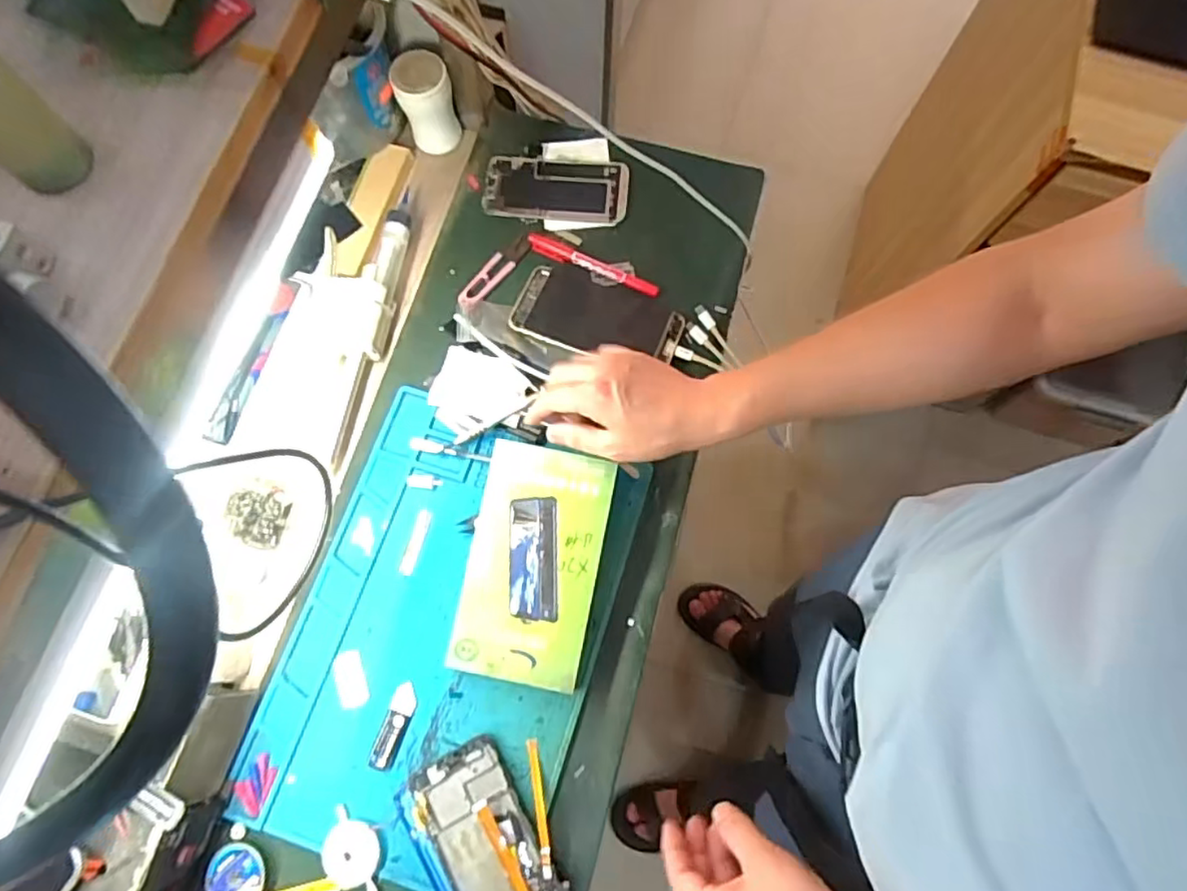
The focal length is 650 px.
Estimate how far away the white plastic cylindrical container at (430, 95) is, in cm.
64.9
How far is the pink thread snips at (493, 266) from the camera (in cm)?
63.8
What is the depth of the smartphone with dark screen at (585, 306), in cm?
62.2
